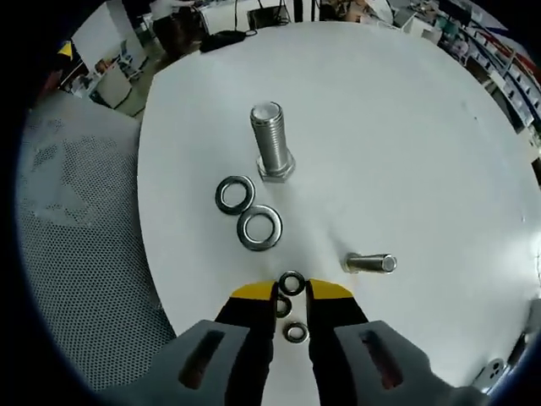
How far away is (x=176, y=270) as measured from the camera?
13.1 centimetres

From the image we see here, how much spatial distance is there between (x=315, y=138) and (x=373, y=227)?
0.320ft

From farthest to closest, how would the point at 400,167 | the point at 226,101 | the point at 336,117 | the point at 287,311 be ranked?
the point at 226,101
the point at 336,117
the point at 400,167
the point at 287,311

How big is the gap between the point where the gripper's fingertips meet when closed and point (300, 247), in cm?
2.2

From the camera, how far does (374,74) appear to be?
7.96 inches

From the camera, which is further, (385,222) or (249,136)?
(249,136)

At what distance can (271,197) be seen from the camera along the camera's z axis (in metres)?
0.15

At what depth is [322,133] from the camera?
0.16 metres

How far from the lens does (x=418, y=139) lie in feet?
0.52

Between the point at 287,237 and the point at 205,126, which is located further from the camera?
the point at 205,126

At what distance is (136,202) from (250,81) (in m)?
0.22

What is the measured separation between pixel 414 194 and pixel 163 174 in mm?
261

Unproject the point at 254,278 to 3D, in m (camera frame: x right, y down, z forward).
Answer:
(-0.023, 0.058, 0.127)

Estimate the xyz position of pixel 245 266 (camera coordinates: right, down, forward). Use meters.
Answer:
(-0.031, 0.050, 0.130)

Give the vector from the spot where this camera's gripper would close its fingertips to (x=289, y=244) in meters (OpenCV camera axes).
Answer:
(-0.008, -0.024, 0.006)

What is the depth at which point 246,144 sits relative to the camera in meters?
0.17

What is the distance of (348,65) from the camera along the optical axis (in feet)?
0.69

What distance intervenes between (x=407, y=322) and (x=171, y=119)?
36.0 cm

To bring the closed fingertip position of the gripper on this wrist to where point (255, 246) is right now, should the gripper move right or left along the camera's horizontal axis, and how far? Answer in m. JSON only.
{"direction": "left", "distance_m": 0.034}

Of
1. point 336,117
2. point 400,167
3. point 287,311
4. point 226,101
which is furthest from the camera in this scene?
point 226,101

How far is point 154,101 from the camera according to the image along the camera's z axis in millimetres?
221

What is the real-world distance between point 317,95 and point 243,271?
0.667 feet

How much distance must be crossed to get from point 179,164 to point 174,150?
0.03 metres

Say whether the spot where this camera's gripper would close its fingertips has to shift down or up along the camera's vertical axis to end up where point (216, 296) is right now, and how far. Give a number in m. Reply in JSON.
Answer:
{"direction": "down", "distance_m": 0.021}

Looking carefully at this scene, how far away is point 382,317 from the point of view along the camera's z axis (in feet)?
0.35

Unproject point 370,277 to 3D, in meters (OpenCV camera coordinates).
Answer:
(0.067, 0.059, 0.121)
